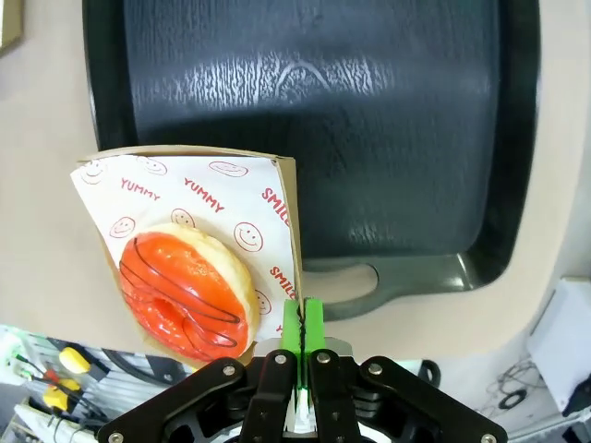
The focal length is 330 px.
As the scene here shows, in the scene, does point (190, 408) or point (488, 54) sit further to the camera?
point (488, 54)

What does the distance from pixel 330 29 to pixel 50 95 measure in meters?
0.219

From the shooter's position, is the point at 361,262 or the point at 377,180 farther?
the point at 361,262

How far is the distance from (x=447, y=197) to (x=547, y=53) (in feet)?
0.459

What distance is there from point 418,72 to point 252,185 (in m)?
0.134

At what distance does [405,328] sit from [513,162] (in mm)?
171

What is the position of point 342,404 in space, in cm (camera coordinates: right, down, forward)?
(1.2, 4.8, 8.3)

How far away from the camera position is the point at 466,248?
0.241m

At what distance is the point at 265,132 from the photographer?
0.209 meters

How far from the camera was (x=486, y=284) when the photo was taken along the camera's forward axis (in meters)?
0.226

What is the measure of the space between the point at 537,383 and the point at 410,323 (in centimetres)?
229.8

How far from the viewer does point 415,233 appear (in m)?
0.236

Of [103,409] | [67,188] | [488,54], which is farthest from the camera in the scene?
[103,409]

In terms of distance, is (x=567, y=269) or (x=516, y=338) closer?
(x=567, y=269)

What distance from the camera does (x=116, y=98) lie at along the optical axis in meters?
0.190

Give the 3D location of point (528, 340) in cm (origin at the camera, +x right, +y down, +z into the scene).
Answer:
(128.8, 61.6, 147.5)

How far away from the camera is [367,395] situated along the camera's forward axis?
0.317ft

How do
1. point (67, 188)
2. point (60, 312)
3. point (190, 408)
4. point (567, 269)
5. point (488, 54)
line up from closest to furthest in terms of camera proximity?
point (190, 408) < point (488, 54) < point (67, 188) < point (60, 312) < point (567, 269)

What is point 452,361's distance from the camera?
1553mm

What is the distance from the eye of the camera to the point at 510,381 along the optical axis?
5.416 ft

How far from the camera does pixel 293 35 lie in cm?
18.0

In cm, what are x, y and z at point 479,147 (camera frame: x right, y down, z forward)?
(12.7, -5.7, 20.4)

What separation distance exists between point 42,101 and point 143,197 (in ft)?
0.566
